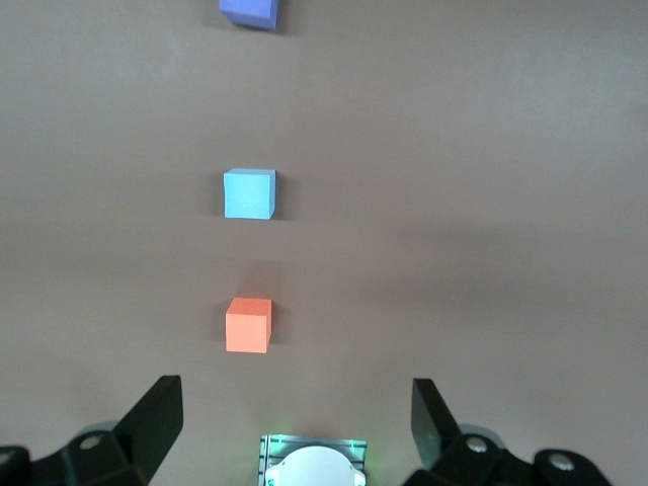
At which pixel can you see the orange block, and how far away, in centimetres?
<248, 324>, 57.7 centimeters
